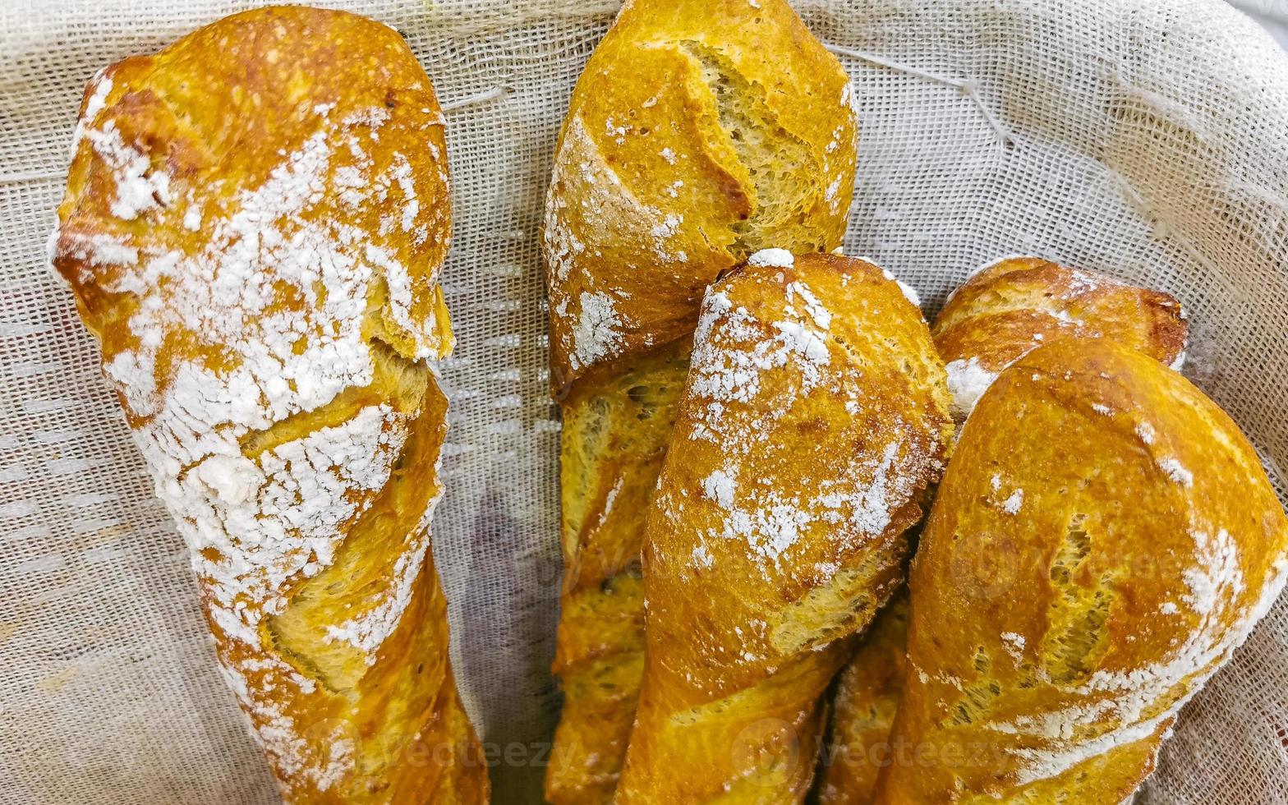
If I drew a straight line from the loose thread on fabric at <934, 79> to the baguette at <292, 375>, how long would it be? Answer: approximately 18.8 cm
Please tell me the depth of the flour dusted bread at <779, 521> as seen from the camera. Answer: approximately 26.9 cm
Is the flour dusted bread at <779, 521> small enough across to fit a 10 cm opening? Answer: yes
I'd like to know the width of the baguette at <292, 375>. Answer: approximately 7.0 cm
